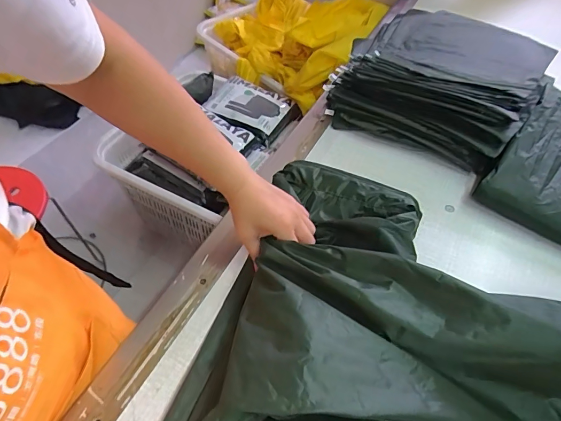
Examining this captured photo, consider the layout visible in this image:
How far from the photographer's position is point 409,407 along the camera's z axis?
31.9 cm

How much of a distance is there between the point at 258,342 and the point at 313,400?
7.1cm

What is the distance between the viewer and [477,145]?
58.2 cm

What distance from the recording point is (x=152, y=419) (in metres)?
0.377

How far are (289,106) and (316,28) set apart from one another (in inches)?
10.50

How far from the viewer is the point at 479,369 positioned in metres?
0.355

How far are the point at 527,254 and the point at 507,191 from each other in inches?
3.56

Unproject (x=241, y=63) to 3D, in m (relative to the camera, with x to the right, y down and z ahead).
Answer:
(-0.151, -0.574, 1.468)

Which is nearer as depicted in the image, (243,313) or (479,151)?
(243,313)

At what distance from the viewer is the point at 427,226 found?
53.6 centimetres

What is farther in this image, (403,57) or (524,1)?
(524,1)

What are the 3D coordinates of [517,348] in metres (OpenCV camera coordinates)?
(0.210, 0.122, 0.333)

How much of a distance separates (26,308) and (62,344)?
60 mm

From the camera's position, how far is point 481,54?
28.88 inches

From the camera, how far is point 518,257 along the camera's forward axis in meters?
0.516

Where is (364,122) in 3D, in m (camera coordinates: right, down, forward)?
(0.143, -0.150, 0.637)

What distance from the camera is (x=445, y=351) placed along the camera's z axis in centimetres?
34.9

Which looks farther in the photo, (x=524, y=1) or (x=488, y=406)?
(x=524, y=1)

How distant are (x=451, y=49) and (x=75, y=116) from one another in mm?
1608

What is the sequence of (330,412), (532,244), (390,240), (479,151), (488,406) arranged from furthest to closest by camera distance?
(479,151) → (532,244) → (390,240) → (488,406) → (330,412)

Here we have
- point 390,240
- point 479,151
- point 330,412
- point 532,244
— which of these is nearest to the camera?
point 330,412

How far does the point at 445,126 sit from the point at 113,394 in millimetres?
581

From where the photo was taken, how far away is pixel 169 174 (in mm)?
1167
